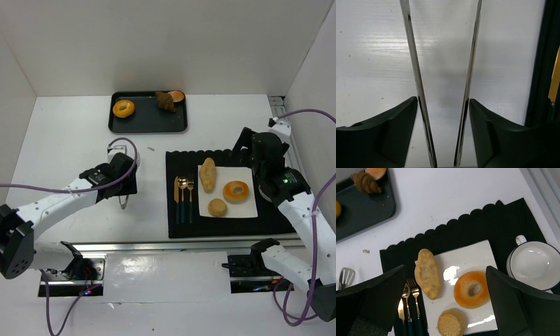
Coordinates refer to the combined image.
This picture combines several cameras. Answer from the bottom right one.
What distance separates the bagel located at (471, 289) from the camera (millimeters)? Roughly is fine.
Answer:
~324 mm
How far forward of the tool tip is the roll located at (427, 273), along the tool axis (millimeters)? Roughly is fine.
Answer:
~96 mm
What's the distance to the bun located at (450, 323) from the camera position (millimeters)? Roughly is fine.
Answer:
~310 mm
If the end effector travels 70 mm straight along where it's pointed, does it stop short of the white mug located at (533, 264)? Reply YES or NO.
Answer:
YES
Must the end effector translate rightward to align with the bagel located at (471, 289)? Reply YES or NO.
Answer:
YES
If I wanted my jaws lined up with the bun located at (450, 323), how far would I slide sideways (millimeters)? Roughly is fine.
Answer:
right by 5 mm
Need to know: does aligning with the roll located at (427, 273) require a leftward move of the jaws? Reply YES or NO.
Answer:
YES
